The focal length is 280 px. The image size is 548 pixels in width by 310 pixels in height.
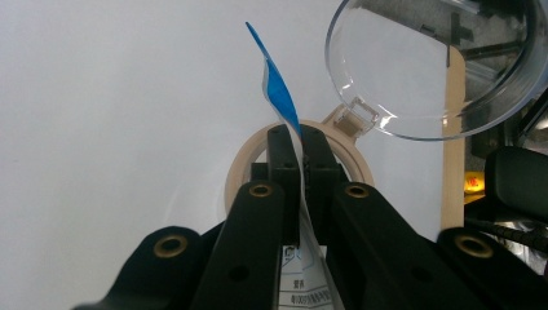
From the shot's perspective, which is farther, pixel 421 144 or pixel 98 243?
pixel 421 144

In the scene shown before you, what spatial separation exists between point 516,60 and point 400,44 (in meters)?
0.241

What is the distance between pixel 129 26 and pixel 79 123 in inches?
3.86

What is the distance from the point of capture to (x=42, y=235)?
7.38 inches

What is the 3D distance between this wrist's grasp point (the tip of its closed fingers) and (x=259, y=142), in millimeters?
32

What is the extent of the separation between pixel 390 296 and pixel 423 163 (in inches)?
10.42

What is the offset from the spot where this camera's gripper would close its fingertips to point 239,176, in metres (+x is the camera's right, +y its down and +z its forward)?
(-0.020, 0.014, 0.022)

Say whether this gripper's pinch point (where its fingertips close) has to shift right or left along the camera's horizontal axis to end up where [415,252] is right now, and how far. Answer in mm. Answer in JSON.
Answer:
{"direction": "right", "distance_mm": 24}

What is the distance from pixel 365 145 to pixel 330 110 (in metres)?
0.047

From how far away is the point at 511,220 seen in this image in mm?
325

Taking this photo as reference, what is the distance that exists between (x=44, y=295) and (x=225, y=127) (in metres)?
0.167

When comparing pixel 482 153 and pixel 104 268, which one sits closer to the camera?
pixel 104 268

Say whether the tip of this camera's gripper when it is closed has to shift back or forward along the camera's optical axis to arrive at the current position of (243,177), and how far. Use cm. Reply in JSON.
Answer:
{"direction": "forward", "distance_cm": 2.4}

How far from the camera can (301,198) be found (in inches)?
3.64

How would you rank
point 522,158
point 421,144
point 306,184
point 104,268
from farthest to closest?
point 522,158 > point 421,144 > point 104,268 > point 306,184

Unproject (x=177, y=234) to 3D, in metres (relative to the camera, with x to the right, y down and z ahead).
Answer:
(-0.022, 0.018, 0.064)

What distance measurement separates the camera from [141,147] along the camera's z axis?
0.219 m

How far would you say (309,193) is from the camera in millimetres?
89

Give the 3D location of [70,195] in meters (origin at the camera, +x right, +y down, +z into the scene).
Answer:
(-0.145, 0.029, 0.198)

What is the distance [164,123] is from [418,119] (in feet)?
0.606

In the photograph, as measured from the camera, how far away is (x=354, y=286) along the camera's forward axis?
0.213 feet

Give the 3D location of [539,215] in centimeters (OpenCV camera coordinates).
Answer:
(30.1, 6.8, 31.6)

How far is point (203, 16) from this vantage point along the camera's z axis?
0.879 feet

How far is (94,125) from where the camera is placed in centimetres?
21.5

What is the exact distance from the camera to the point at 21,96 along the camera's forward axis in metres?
0.209

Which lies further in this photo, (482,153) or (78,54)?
(482,153)

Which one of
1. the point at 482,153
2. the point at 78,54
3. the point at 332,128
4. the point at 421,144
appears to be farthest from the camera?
the point at 482,153
